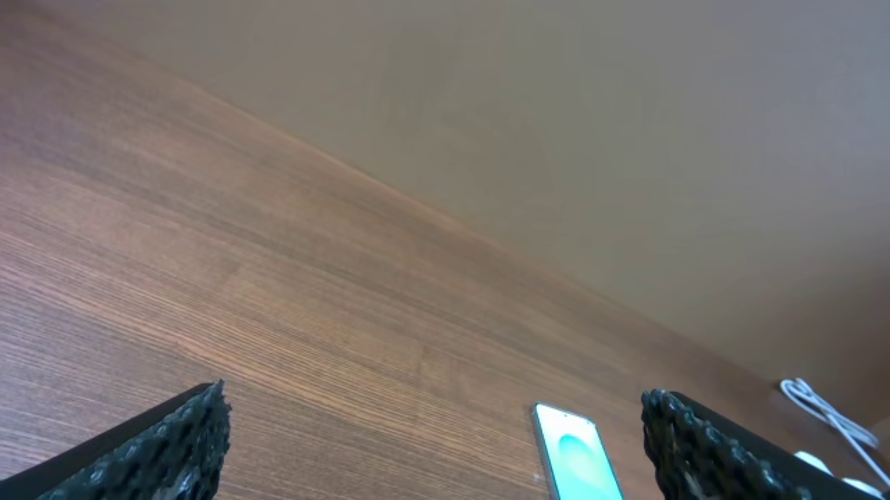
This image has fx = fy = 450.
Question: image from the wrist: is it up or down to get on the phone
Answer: down

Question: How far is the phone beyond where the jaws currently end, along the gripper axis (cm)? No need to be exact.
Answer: 19 cm

